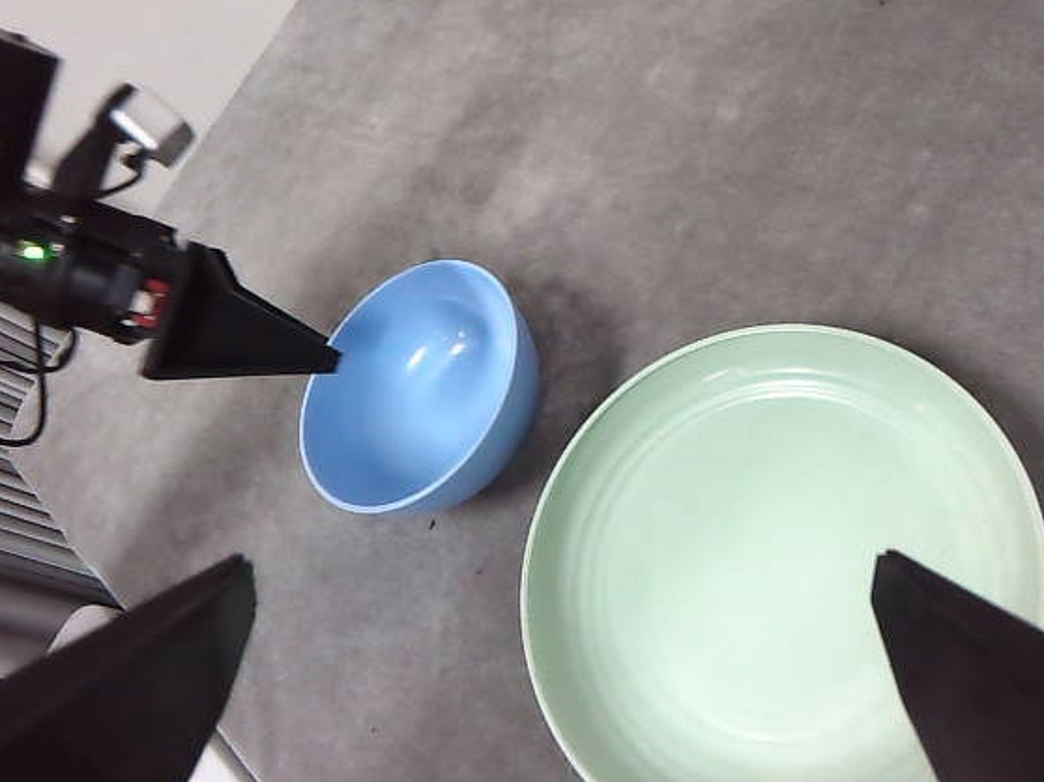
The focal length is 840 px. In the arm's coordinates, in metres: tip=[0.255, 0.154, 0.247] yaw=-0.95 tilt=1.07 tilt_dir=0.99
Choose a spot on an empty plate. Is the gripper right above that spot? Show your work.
Empty plate: at (784, 565)
Spot straight below the gripper: (915, 779)
Offset right in the picture ≈ -0.033 m
Offset up in the picture ≈ 0.078 m
Picture right, in the arm's axes = (cos(yaw), sin(yaw)) = (cos(-0.95), sin(-0.95)) = (0.582, -0.813)
Picture up, in the arm's axes = (-sin(yaw), cos(yaw)) = (0.813, 0.582)
Move = offset right × picture right + offset up × picture up = -0.033 × (0.582, -0.813) + 0.078 × (0.813, 0.582) = (0.044, 0.072) m
Target = tip + move = (0.255, 0.154) + (0.044, 0.072) = (0.299, 0.226) m
Distance to move = √(0.044² + 0.072²) = 0.084 m
Lined up (within 0.02 m)? 0.084 ≥ 0.02, so no
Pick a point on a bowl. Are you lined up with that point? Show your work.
Bowl: at (408, 390)
Spot straight below the gripper: (915, 779)
Offset right in the picture ≈ -0.225 m
Offset up in the picture ≈ 0.211 m
Picture right, in the arm's axes = (cos(yaw), sin(yaw)) = (cos(-0.95), sin(-0.95)) = (0.582, -0.813)
Picture up, in the arm's axes = (-sin(yaw), cos(yaw)) = (0.813, 0.582)
Move = offset right × picture right + offset up × picture up = -0.225 × (0.582, -0.813) + 0.211 × (0.813, 0.582) = (0.041, 0.306) m
Target = tip + move = (0.255, 0.154) + (0.041, 0.306) = (0.296, 0.460) m
Distance to move = √(0.041² + 0.306²) = 0.309 m
Lined up (within 0.02 m)? 0.309 ≥ 0.02, so no
